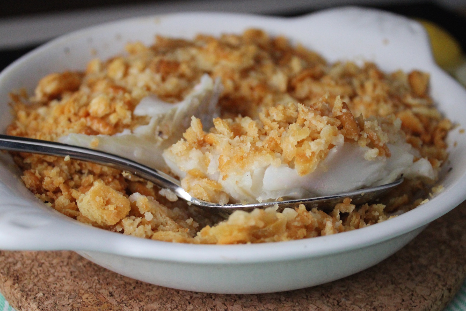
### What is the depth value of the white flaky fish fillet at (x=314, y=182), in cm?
about 21.4 cm

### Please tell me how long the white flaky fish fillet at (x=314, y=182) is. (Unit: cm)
about 8.0 cm

